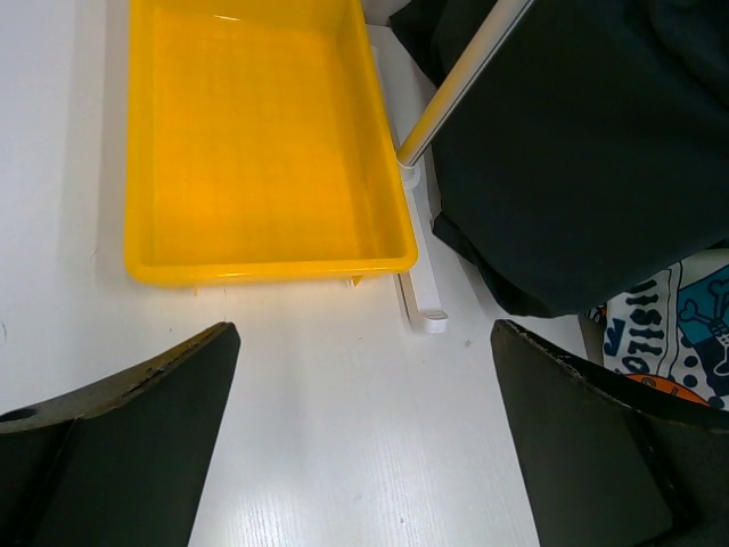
Prompt: depth of the spot at pixel (x=645, y=421)
I need it in centimetres.
Response: 6.7 cm

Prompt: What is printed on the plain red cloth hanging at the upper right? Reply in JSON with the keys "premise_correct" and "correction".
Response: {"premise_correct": false, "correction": "The cloth at the upper right is black or very dark, not red."}

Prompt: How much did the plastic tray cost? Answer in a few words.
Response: Can't tell from the photo.

Prompt: Is the yellow tray at (x=262, y=270) in excess of 81 cm from the lens?
Response: nope

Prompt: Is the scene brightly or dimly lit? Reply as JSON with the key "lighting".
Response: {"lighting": "bright"}

Prompt: Compute the depth of the spot at pixel (x=482, y=146) in camera coordinates. I need it in centimetres.
Response: 44.5 cm

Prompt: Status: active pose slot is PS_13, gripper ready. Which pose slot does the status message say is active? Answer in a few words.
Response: PS_13

